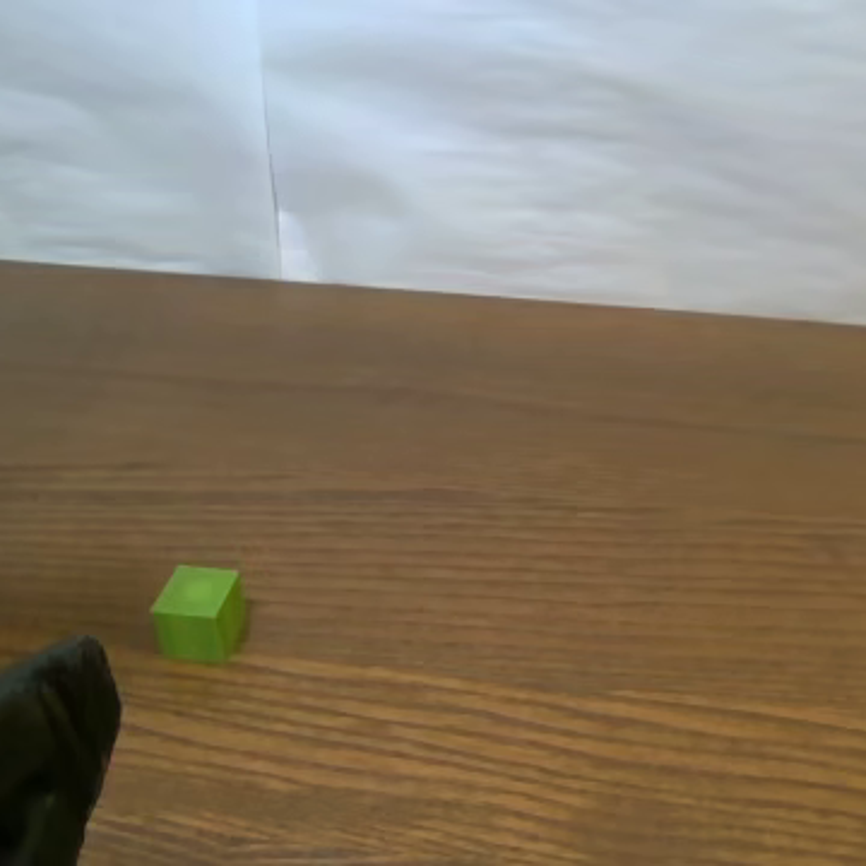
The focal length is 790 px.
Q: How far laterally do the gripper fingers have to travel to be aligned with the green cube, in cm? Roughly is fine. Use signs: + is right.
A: -12
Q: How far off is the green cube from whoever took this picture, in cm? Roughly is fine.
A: 30
